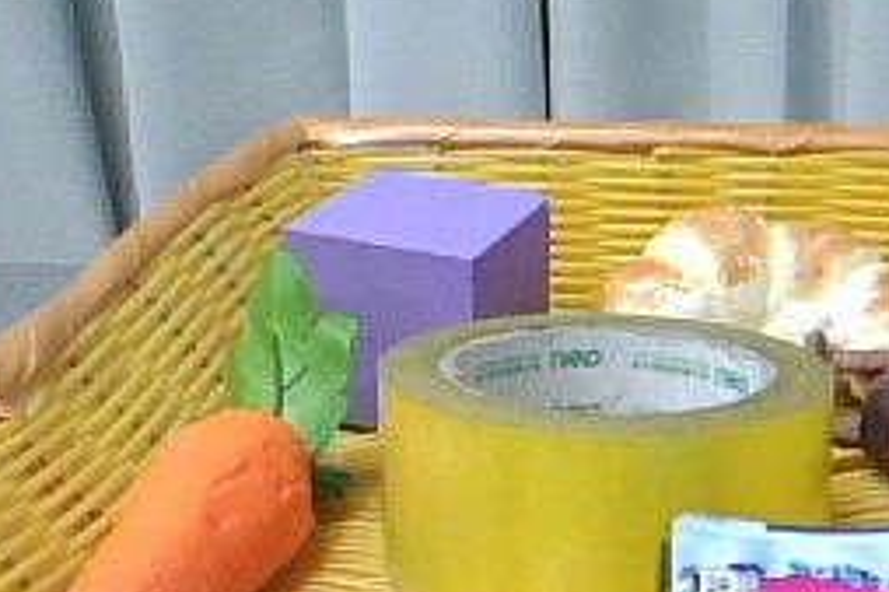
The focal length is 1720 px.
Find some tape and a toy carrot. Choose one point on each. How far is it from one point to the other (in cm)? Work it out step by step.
Tape: pixel (547, 439), depth ≈ 36.9 cm
Toy carrot: pixel (218, 509), depth ≈ 38.8 cm
Difference across the image ≈ 7.7 cm
Depth difference = 38.8 − 36.9 = 1.9 cm
Total distance = √(difference across the image² + depth difference²) = √(7.7² + 1.9²) = 7.9 cm
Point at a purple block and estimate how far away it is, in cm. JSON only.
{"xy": [414, 253], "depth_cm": 48.2}
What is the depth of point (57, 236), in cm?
78.5
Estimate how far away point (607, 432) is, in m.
0.368
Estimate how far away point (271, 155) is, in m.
0.586
